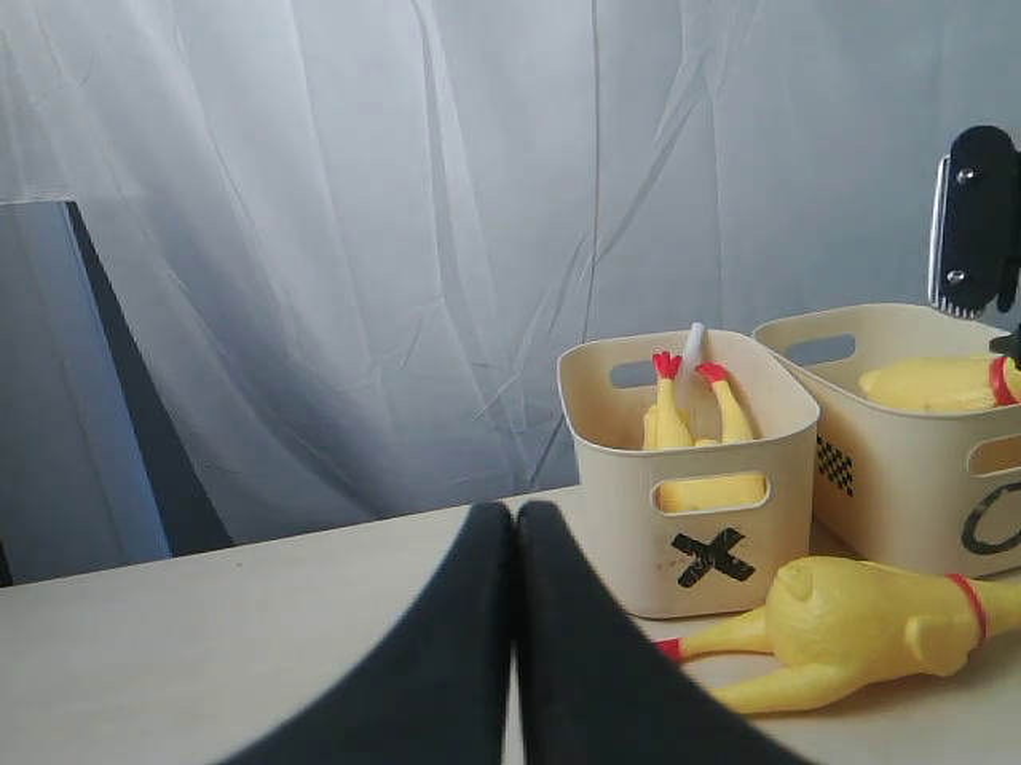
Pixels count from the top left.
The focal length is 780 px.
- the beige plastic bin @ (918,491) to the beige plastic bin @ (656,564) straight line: 7.6 inches
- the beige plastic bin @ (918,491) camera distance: 22.1 inches
